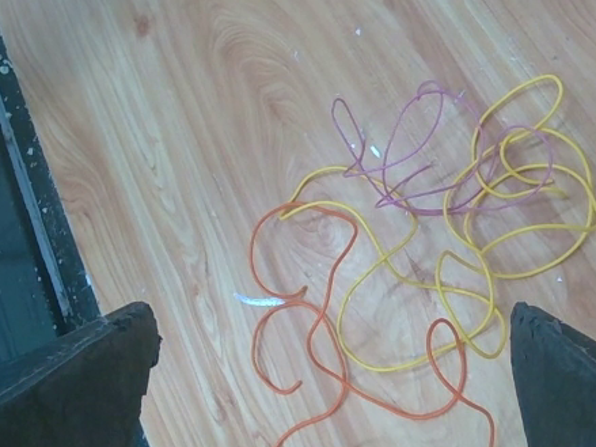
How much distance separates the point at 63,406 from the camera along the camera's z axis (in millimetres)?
105

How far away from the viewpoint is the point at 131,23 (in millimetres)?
415

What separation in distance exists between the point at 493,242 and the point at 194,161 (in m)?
0.19

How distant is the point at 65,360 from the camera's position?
0.352 feet

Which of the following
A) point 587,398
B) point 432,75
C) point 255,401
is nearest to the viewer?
point 587,398

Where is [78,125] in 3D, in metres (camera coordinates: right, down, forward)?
(-0.153, -0.068, 0.427)

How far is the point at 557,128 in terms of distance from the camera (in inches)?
10.61

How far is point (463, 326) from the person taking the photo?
27.8 centimetres

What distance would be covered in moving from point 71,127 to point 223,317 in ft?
0.62

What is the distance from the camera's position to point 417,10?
313 mm

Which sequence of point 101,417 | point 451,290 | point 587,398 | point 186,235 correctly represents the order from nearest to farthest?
point 587,398, point 101,417, point 451,290, point 186,235

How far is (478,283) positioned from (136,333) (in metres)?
0.19

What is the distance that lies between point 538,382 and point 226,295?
0.817 ft

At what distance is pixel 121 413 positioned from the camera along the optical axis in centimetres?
12.9

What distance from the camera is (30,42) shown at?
18.25 inches

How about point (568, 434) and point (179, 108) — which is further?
point (179, 108)

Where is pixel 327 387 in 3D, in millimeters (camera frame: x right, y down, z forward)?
(16, 88, 308)

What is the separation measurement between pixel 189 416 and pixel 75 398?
0.831 ft

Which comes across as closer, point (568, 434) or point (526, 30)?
point (568, 434)

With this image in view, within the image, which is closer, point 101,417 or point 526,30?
point 101,417

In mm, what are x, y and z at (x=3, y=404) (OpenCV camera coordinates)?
(-43, 27, 89)

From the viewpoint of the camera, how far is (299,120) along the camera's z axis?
340mm

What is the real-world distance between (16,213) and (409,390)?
1.030ft
